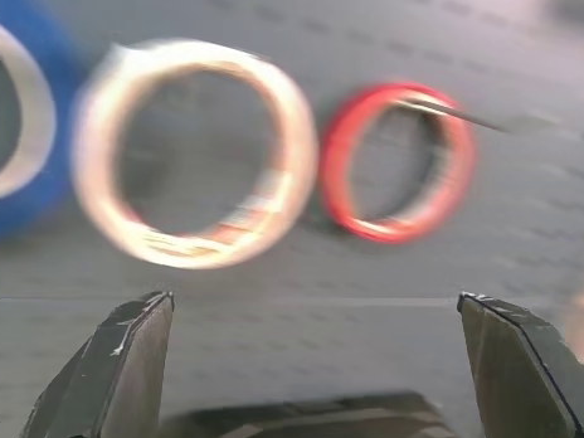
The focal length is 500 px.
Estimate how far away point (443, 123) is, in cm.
28.5
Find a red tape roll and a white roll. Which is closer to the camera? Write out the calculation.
Red tape roll: at (452, 168), depth ≈ 30.2 cm
White roll: at (130, 73), depth ≈ 17.1 cm
Compare the depths: 17.1 < 30.2
Answer: white roll
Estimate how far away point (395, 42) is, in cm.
26.0
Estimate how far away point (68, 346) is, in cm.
28.7
